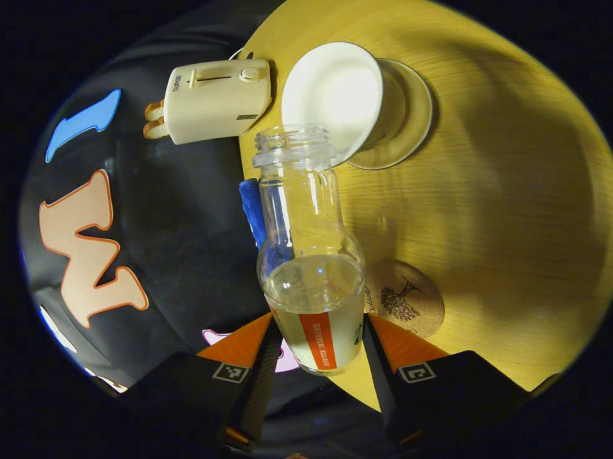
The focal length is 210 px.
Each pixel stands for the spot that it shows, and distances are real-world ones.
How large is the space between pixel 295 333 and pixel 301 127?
0.114m

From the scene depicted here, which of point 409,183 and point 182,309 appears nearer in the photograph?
point 409,183

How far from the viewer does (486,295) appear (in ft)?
0.296

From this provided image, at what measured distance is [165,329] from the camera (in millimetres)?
391

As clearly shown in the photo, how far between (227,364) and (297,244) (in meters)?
0.071

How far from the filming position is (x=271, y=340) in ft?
0.333

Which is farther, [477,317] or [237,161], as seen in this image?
[237,161]

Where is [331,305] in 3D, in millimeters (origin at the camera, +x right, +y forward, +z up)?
(11, 86, -39)

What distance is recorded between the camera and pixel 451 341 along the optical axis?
0.396 ft

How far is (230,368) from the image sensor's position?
0.063 metres

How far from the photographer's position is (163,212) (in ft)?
1.262

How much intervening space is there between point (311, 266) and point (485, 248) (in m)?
0.106

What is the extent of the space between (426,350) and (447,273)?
7.0cm

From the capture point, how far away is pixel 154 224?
0.373 m

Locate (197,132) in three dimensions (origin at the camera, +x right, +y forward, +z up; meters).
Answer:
(-0.191, 0.279, 0.189)

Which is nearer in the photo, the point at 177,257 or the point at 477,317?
the point at 477,317

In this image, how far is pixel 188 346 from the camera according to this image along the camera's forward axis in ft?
1.405
